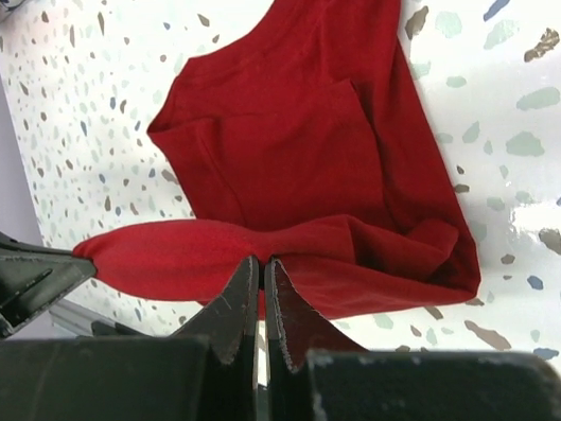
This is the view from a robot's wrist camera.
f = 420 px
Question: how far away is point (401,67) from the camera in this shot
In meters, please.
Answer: 0.277

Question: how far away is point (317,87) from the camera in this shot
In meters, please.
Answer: 0.316

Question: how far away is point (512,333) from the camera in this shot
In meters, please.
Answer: 0.280

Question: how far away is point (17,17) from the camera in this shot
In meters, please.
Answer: 0.603

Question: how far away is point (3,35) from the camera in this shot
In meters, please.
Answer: 0.647

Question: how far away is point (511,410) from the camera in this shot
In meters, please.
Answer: 0.031

